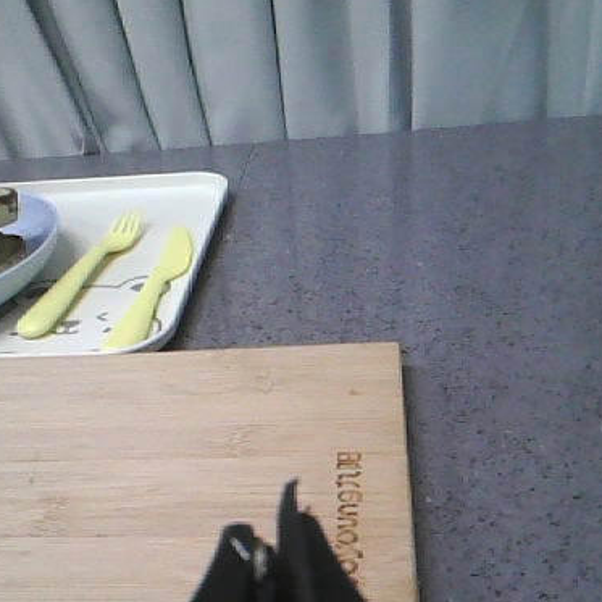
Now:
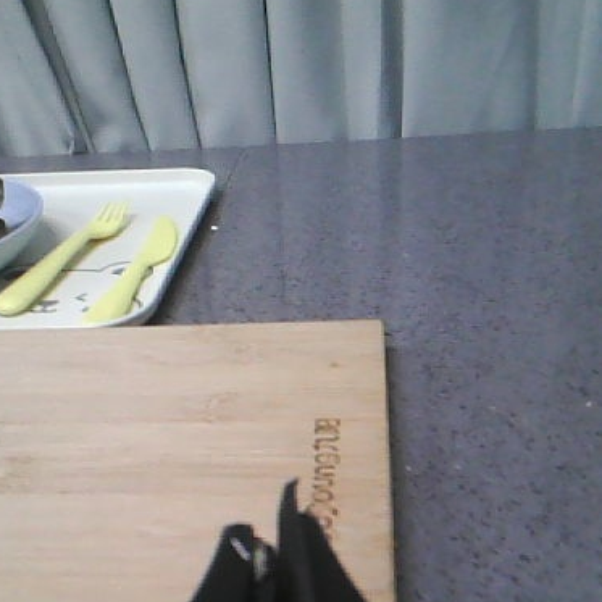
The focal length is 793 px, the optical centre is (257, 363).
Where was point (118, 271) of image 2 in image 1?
[137, 287]
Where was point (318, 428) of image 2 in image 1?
[340, 463]
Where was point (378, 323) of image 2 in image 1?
[394, 345]
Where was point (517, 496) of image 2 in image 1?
[535, 529]
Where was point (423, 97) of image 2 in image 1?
[433, 88]
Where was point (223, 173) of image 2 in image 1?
[235, 174]
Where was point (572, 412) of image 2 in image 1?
[587, 437]
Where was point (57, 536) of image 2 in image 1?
[96, 583]
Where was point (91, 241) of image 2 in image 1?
[108, 254]
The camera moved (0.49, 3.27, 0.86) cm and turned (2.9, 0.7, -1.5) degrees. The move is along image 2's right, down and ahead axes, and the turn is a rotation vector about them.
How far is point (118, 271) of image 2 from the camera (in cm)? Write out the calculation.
Match in image 1: (137, 287)
Lens distortion: small
With the camera's turn undone = (137, 287) rotated by (-2.9, -0.7, 1.5) degrees = (129, 324)
Disparity in y = 324 - 271 = 53 px
Pixels from centre = 324 - 363 = -39 px
Depth = (focal length · move down - pixels from centre · move ahead) / disparity = (793 · 3.27 - (-39) · 0.86) / 53 = (2593.11 - (-33.54)) / 53 = 2626.65 / 53 = 49.6 cm
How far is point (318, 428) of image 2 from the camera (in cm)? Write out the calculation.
Match in image 1: (340, 463)
Lens distortion: small
With the camera's turn undone = (340, 463) rotated by (-2.9, -0.7, 1.5) degrees = (328, 506)
Disparity in y = 506 - 428 = 78 px
Pixels from centre = 506 - 363 = 143 px
Depth = (focal length · move down - pixels from centre · move ahead) / disparity = (793 · 3.27 - 143 · 0.86) / 78 = (2593.11 - 122.98) / 78 = 2470.13 / 78 = 31.7 cm
